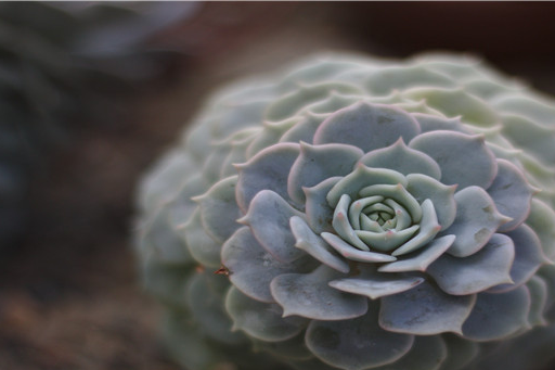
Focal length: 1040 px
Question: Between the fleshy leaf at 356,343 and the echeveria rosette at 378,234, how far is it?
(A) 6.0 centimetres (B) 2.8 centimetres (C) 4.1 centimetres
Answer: B

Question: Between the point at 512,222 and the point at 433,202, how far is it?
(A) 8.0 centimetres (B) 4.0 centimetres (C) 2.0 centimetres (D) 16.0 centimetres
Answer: C

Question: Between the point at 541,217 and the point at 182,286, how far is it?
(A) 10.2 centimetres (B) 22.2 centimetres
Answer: A

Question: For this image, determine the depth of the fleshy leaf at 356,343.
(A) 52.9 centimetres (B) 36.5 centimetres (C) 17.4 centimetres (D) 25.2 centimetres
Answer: D

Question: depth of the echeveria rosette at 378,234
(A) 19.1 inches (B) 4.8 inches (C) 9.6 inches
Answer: C

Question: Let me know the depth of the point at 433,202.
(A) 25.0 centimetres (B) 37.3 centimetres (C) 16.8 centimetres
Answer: A

